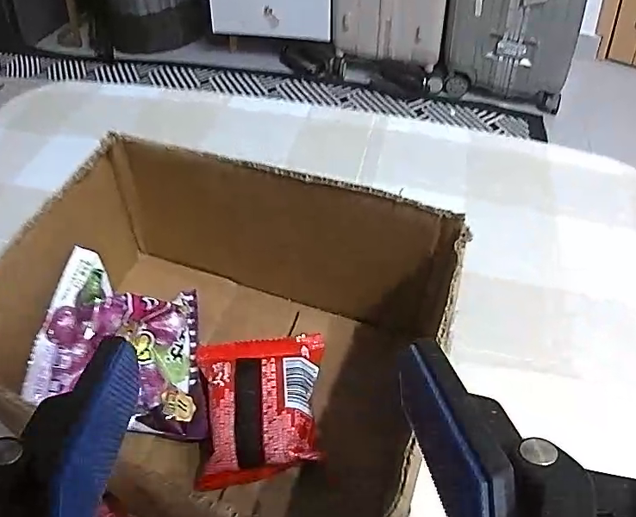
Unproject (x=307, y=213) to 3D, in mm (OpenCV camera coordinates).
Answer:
(-5, -22, 260)

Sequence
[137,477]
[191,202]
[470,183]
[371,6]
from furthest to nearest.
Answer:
[371,6] → [470,183] → [191,202] → [137,477]

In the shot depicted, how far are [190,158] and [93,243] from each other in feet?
0.254

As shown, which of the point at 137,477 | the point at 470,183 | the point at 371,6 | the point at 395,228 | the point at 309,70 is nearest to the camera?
the point at 137,477

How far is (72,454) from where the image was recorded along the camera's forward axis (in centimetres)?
7.4

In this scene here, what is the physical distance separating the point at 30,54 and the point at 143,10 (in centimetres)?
50.2

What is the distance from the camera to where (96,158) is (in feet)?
0.865

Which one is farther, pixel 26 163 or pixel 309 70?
pixel 309 70

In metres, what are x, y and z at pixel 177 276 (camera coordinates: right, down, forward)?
(-0.089, 0.012, 0.329)

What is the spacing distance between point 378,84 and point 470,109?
0.838ft

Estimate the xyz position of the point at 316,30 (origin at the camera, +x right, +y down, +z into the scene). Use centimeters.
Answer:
(0.4, -61.4, 134.2)

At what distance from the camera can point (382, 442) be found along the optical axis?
25.9cm

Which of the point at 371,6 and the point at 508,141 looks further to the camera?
the point at 371,6

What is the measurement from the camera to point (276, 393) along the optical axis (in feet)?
0.827

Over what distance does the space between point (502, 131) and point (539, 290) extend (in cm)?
101.0

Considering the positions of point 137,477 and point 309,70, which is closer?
point 137,477

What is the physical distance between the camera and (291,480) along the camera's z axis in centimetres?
24.4

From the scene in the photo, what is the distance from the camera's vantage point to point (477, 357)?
0.301 meters

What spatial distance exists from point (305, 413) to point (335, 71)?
1.270m

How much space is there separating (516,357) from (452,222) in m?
0.119

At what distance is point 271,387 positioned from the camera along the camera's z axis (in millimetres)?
254

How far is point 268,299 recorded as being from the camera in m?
0.320

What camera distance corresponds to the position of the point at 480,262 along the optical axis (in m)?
0.353
